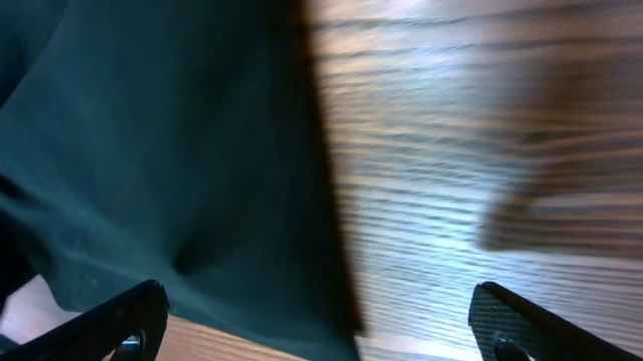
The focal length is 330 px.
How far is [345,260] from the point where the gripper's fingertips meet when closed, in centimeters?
4.3

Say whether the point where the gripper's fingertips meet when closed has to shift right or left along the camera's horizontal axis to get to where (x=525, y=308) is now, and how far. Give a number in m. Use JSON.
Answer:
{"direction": "right", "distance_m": 0.047}

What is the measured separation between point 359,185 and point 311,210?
0.024 metres

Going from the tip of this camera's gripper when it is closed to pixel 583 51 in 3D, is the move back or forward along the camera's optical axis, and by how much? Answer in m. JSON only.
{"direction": "back", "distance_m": 0.020}

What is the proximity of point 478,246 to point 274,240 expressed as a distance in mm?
80

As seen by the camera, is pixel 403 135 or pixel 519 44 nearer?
pixel 519 44

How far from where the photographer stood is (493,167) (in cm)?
9.5

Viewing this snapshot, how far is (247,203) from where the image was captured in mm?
138

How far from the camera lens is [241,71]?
11.1 centimetres

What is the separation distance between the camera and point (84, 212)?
0.194 metres

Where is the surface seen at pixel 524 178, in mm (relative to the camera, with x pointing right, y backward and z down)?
(59, -92, 0)

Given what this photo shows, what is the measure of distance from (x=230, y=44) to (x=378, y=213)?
0.253 ft

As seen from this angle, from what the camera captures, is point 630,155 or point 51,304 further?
point 51,304

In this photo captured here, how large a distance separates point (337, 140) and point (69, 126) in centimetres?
13.9

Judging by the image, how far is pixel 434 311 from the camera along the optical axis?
0.127 meters

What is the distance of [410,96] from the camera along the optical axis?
97 millimetres

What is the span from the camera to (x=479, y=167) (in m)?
0.097

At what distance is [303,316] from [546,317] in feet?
0.361

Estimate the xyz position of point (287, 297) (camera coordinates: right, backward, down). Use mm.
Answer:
(-15, -154, 56)

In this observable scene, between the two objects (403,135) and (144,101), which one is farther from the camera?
(144,101)

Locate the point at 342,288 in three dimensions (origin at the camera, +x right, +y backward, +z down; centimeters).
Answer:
(1.0, -14.4, 4.8)

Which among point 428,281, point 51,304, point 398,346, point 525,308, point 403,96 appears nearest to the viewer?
point 525,308

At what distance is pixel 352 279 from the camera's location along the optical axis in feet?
0.459

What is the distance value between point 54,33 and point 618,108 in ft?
0.655

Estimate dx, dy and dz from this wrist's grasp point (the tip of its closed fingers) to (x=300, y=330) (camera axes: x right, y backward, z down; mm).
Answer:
(-9, -67, 41)

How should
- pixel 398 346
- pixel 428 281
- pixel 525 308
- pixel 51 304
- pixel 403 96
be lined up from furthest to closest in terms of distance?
pixel 51 304, pixel 398 346, pixel 428 281, pixel 403 96, pixel 525 308

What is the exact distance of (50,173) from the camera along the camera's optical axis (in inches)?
7.49
